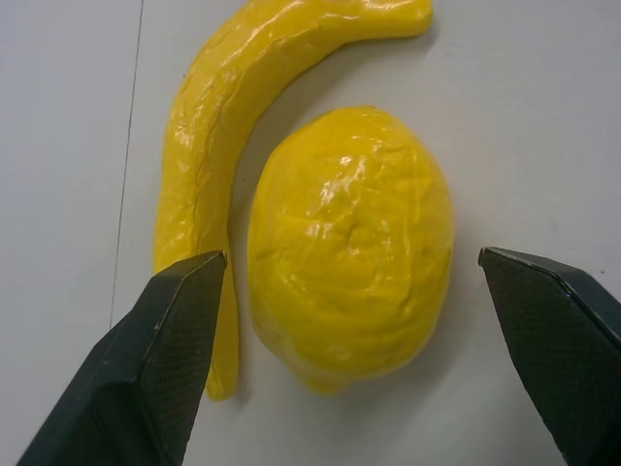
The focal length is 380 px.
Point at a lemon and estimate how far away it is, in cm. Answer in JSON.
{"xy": [349, 249], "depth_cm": 7.6}
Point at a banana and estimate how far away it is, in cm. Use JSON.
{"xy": [243, 98], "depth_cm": 12.6}
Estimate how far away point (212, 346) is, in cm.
8.2
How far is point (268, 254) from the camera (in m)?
0.08
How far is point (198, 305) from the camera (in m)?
0.08
